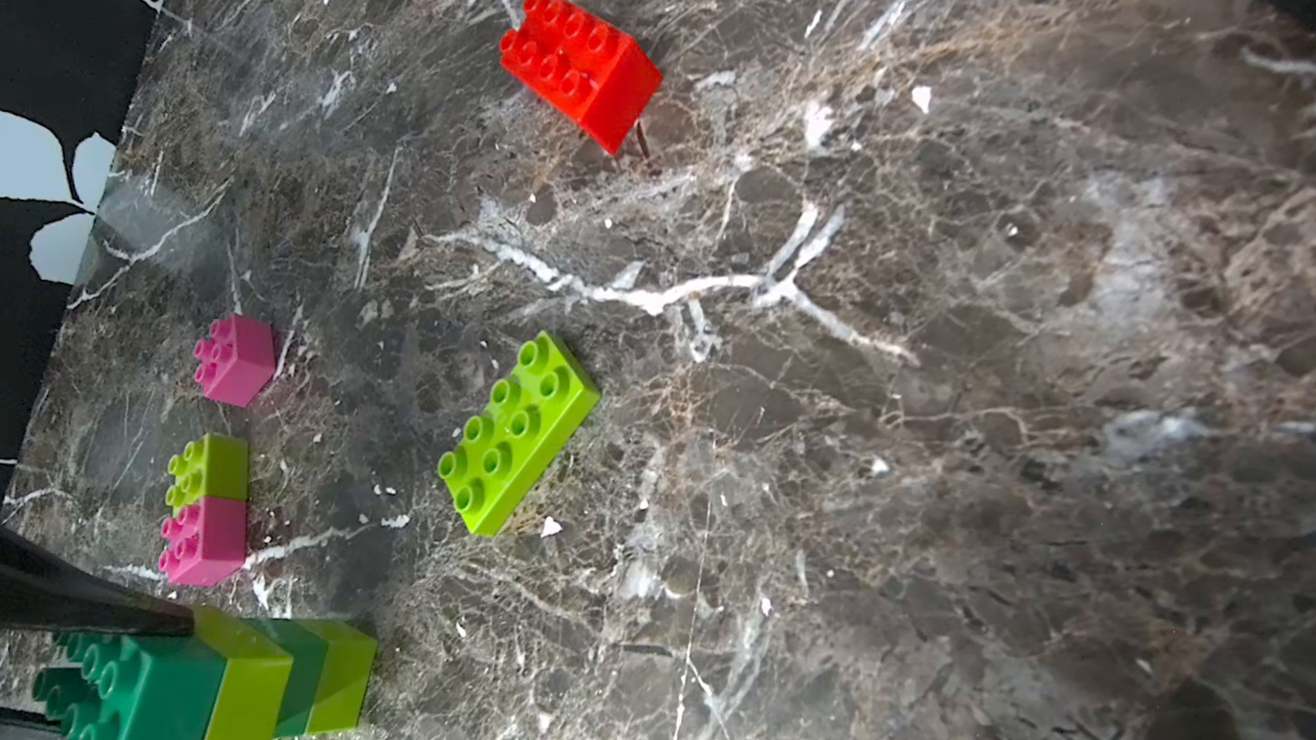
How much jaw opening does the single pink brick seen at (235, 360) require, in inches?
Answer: 1.7
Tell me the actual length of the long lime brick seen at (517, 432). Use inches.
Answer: 2.6
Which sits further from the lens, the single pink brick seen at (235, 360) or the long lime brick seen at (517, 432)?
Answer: single pink brick
